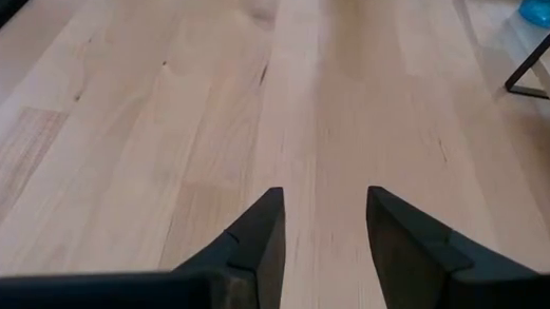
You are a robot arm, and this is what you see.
Operator: Could you check which is nearer to the camera, the surface at <225, 25> or the surface at <172, 189>?
Robot: surface at <172, 189>
Operator: How far back from the lens is the surface at <292, 29>? (Unit: centimeters) A rough figure will do.
Robot: 37
Operator: Length of the straight line joining the surface at <292, 29> and the surface at <263, 6>? (Unit: centimeters) A rough figure will do.
Robot: 5
Operator: If you measured from the camera, would the surface at <74, 265> or the surface at <263, 6> be closer?
Robot: surface at <74, 265>
Operator: Tell me if the surface at <382, 184> is nearer to the camera than 13 cm.
Robot: No.
Operator: Tell me if the surface at <399, 288> is nearer to the camera than 16 cm.
Robot: Yes.
